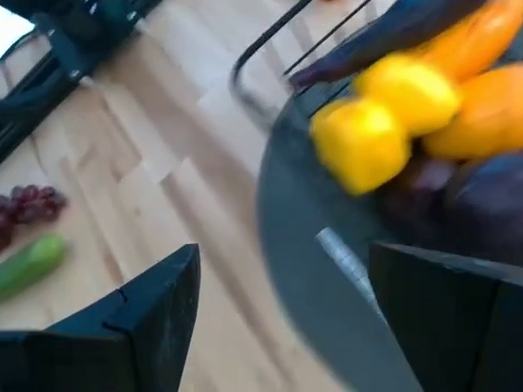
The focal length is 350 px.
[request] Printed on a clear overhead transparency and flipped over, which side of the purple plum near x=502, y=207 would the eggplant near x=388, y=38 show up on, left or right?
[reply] Right.
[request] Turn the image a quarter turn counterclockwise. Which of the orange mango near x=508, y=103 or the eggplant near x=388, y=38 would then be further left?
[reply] The eggplant.
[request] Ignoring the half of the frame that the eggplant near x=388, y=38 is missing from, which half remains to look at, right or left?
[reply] Right.
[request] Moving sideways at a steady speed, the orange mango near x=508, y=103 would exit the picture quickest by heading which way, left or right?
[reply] Right.
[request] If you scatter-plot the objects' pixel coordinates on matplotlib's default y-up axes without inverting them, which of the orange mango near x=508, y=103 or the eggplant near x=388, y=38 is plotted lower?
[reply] The eggplant.
